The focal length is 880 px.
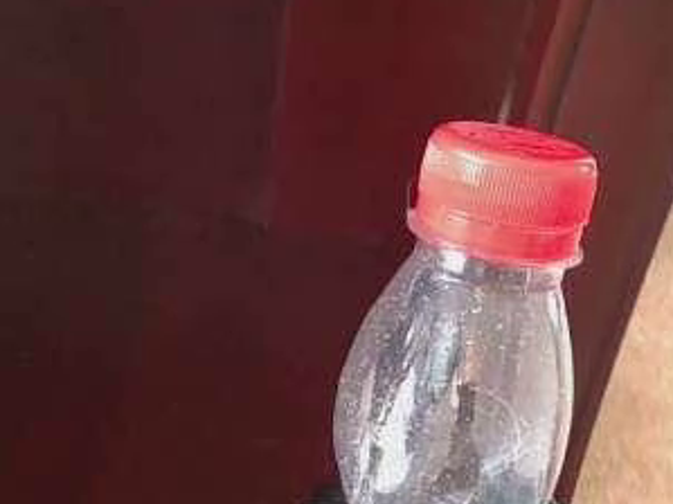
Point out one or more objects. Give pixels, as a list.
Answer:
- clear plastic bottle [462,388]

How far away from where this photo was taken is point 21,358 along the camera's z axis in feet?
2.138

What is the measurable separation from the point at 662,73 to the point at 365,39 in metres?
0.407

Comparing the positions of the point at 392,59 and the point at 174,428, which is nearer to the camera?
the point at 174,428

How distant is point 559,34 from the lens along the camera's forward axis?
1.031ft

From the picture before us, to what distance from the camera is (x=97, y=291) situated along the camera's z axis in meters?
0.716

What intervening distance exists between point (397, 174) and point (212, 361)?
22.4 centimetres

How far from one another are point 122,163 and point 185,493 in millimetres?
318

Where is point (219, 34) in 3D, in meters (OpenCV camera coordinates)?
(-0.090, -0.169, 0.705)

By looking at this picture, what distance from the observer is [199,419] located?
0.625 meters

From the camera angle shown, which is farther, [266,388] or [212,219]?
[212,219]

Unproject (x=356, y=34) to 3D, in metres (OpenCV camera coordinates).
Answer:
(0.017, -0.168, 0.696)

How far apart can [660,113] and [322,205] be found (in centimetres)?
47.8

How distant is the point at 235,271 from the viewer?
2.474ft

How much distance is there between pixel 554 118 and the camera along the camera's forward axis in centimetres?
33.0

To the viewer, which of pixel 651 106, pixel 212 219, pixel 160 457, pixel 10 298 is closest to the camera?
pixel 651 106

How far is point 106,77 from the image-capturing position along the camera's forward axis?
733 mm

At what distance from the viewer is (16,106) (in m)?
0.753
